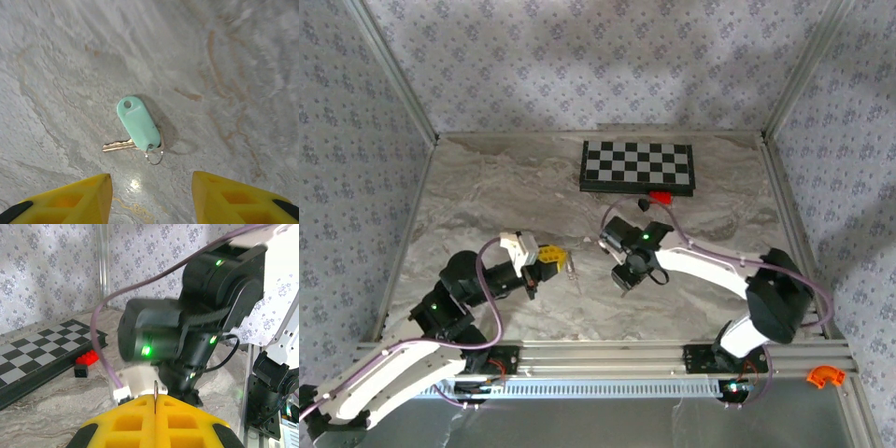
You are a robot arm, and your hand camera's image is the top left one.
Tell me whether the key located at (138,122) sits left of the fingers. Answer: Yes
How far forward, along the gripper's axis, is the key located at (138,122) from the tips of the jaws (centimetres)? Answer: 6.0 cm
